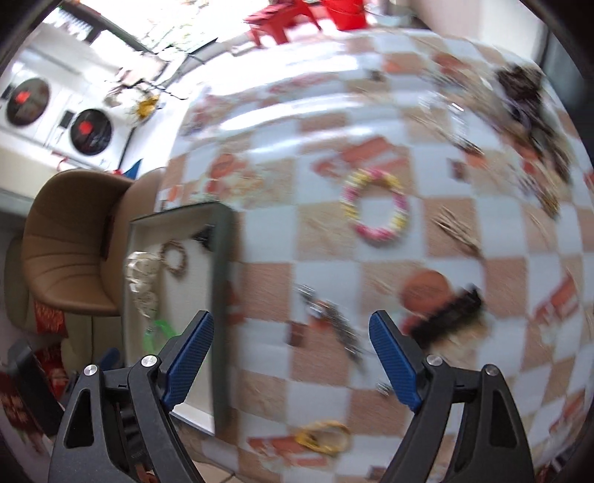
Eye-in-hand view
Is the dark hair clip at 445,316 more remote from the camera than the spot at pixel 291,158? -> no
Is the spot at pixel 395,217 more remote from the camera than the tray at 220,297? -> no
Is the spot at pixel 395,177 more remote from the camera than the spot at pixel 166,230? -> no
